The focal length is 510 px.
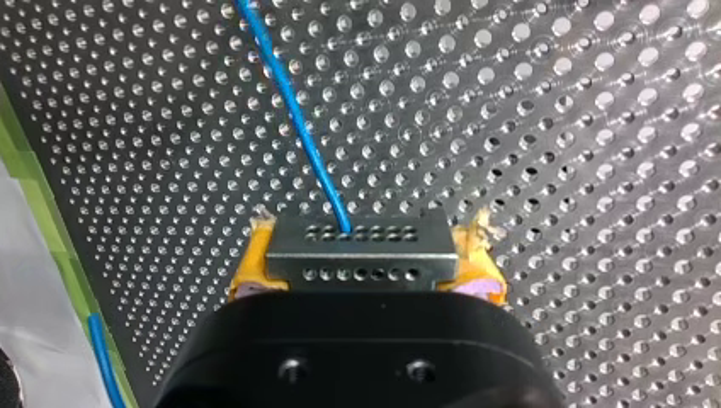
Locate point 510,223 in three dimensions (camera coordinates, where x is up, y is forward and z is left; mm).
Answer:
(-9, 322, -96)

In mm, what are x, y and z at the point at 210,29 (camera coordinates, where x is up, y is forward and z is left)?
(121, 344, 100)

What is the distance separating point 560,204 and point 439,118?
3.49 inches

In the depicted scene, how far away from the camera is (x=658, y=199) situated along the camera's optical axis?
0.28m

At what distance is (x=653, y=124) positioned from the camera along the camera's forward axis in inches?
10.49

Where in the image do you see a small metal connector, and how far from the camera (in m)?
(357,247), 0.115 m

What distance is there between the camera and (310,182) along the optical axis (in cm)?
36.7

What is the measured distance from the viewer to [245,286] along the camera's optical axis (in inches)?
4.50

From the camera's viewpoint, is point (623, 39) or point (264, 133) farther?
point (264, 133)

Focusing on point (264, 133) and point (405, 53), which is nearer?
point (405, 53)

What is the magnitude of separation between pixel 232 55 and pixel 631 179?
26.0cm

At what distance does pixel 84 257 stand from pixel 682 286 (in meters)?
0.51

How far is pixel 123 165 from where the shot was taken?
434 millimetres

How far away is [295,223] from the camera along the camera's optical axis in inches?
4.94

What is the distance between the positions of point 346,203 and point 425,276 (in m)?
0.25

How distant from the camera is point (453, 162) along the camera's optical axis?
0.32 meters

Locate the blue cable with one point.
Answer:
[298,111]

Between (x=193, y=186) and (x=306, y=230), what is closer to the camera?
(x=306, y=230)

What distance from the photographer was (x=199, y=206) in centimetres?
42.4
